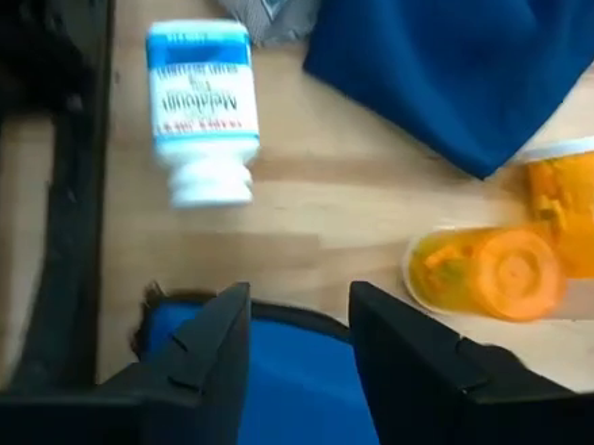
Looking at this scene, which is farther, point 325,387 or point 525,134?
point 525,134

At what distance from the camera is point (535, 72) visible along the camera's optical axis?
0.244 meters

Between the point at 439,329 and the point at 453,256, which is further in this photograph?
the point at 453,256

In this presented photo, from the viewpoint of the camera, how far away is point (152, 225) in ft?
0.735

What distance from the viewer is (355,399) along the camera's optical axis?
6.25 inches

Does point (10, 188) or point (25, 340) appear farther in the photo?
point (10, 188)

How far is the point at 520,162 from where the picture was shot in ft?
0.820

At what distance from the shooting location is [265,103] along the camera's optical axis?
236mm

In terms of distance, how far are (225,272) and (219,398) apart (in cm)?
16.3

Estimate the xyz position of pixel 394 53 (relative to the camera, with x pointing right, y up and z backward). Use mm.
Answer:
(46, 81, -212)

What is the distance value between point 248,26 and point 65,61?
94 millimetres

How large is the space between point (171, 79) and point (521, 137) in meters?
0.188

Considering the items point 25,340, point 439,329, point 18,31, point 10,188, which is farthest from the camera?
point 10,188

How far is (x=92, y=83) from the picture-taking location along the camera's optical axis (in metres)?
0.198

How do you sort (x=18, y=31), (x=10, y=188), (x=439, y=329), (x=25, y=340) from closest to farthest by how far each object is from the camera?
(x=439, y=329)
(x=18, y=31)
(x=25, y=340)
(x=10, y=188)

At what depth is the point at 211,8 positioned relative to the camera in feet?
0.773

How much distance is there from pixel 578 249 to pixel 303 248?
0.433ft

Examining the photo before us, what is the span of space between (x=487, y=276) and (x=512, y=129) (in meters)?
0.111

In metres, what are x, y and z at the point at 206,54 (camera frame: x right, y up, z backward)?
(-0.041, 0.075, -0.193)

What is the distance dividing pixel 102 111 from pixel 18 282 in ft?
0.321

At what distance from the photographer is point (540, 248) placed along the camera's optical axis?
179 millimetres

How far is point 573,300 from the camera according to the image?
0.816 feet

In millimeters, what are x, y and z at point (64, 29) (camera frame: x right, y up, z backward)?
(-89, 74, -160)
